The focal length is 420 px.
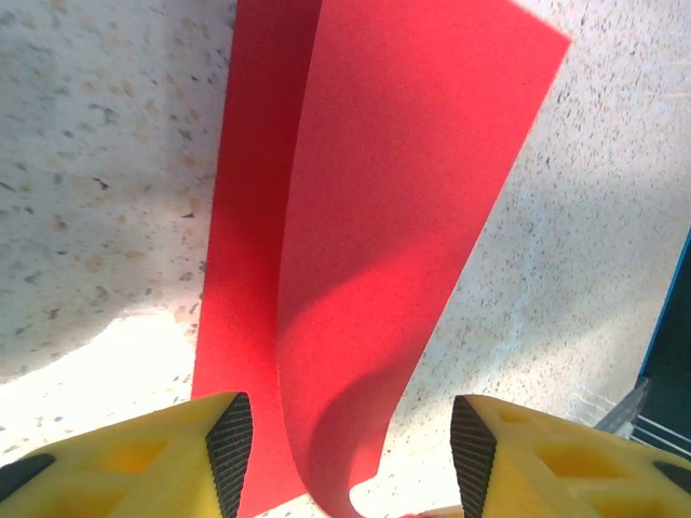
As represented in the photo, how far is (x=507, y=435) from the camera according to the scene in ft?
0.23

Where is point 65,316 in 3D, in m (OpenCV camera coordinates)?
(-0.066, 0.014, 0.099)

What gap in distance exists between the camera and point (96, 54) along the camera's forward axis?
0.09 meters

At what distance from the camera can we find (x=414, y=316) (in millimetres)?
184

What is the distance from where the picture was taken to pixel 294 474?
168mm

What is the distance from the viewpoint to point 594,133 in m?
0.25

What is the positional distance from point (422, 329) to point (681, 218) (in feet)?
1.40

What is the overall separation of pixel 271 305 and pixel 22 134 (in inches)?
3.01

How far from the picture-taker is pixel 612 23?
0.741 ft

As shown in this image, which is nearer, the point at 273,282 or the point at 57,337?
the point at 57,337

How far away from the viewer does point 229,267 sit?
0.12 m

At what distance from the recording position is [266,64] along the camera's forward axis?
0.355ft

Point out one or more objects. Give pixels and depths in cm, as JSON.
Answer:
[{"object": "sheet", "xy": [242, 216], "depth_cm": 11.8}, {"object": "table", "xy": [97, 162], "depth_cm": 9.4}]

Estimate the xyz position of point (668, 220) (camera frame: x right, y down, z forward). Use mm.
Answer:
(328, -38, 421)

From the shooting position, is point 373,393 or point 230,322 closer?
point 230,322

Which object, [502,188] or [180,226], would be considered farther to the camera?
[502,188]

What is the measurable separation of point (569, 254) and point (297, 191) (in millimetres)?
227

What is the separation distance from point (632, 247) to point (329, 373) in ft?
1.11
